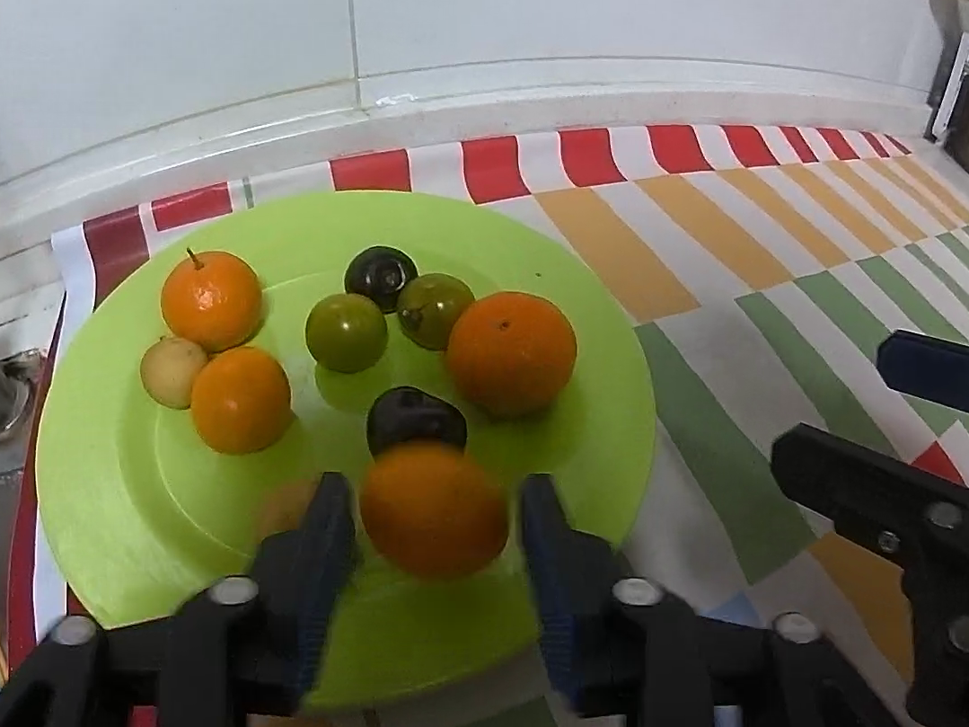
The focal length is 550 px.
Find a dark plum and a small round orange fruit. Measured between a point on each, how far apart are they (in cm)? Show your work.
Dark plum: pixel (416, 420), depth: about 15.5 cm
Small round orange fruit: pixel (434, 509), depth: about 10.9 cm
Gap across the image: about 1.4 cm
Depth gap = 15.5 - 10.9 = 4.6 cm
Distance = sqrt(gap across the image^2 + depth gap^2) = sqrt(1.4^2 + 4.6^2) = 4.8 cm
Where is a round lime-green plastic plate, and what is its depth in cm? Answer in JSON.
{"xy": [99, 458], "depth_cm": 16.1}
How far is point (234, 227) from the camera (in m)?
0.242
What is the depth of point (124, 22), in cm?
19.6
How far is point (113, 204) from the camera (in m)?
0.242
